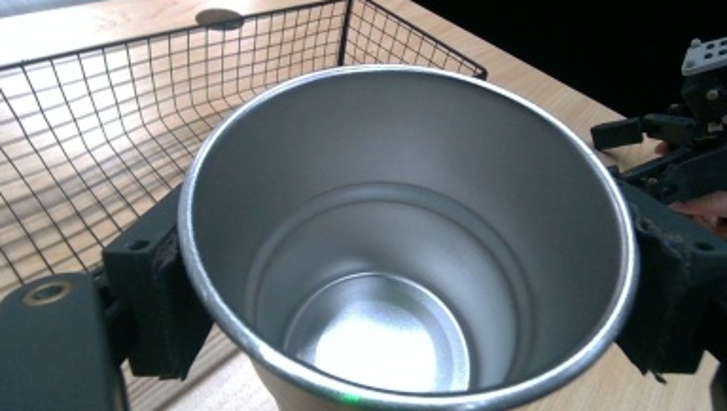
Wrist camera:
What's the z-distance of the surface at column 146, row 177 from the camera? Use a full sentence.
The camera is separated from the surface at column 146, row 177 by 27.9 centimeters.

Give me the direct distance from the surface at column 146, row 177 to the surface at column 498, row 80. Use a full sentence.
Measured in 3D, the distance from the surface at column 146, row 177 to the surface at column 498, row 80 is 36.1 centimeters.

Could you tell me how far apart the surface at column 712, row 63 and the surface at column 31, row 36 really are? Use a full sentence.
Measured point to point, the surface at column 712, row 63 and the surface at column 31, row 36 are 52.7 centimeters apart.

Which has the lower depth value, the surface at column 712, row 63 or the surface at column 610, row 40? Use a full sentence.
Of the two, the surface at column 712, row 63 and the surface at column 610, row 40, the one nearest the camera is the surface at column 712, row 63.

